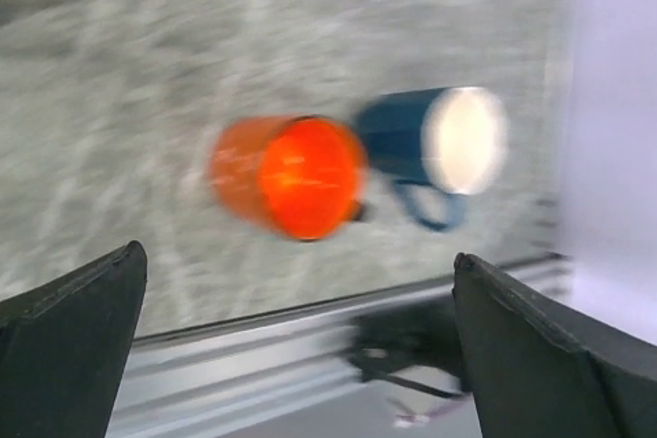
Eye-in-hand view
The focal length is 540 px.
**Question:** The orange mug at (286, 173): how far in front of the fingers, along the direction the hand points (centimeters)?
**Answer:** 21 centimeters

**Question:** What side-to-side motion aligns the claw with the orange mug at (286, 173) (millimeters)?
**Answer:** Left: 23 millimeters

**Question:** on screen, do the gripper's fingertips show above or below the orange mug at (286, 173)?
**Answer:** Below

